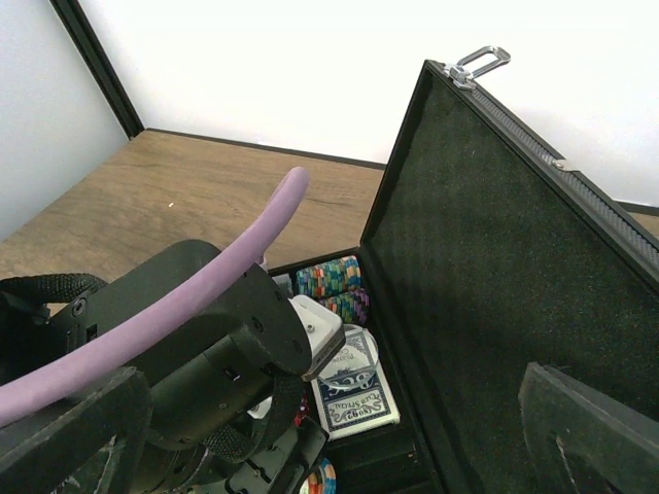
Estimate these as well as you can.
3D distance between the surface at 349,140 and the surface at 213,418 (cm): 54.0
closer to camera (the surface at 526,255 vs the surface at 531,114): surface at 526,255
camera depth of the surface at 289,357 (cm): 14.6
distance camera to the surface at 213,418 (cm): 14.5
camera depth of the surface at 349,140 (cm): 62.8
